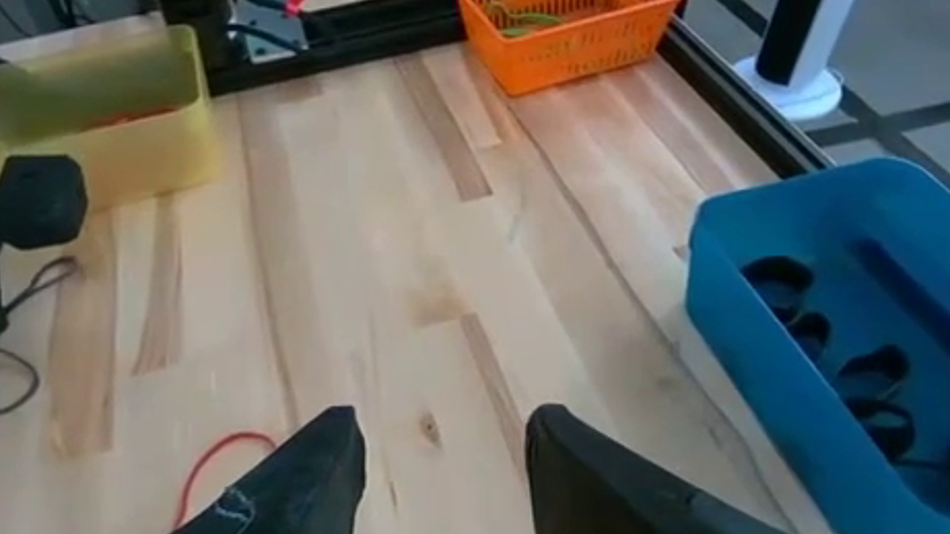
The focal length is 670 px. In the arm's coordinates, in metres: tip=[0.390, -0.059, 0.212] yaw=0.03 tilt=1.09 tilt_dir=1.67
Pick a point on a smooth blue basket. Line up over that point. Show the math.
Smooth blue basket: pixel (932, 287)
Spot straight below the gripper: below the image
Gap right in the image ≈ 0.255 m
Gap up in the image ≈ 0.191 m
Image right, in the arm's axes = (cos(yaw), sin(yaw)) = (cos(0.03), sin(0.03)) = (1.000, 0.030)
Image up, in the arm's axes = (-sin(yaw), cos(yaw)) = (-0.030, 1.000)
Move = gap right * image right + gap up * image up = 0.255 * (1.000, 0.030) + 0.191 * (-0.030, 1.000) = (0.249, 0.199) m
Target = tip + move = (0.390, -0.059) + (0.249, 0.199) = (0.639, 0.140) m
Length of the move = sqrt(0.249^2 + 0.199^2) = 0.319 m
Lined up before the move (within 0.02 m)? 0.319 >= 0.02, so no
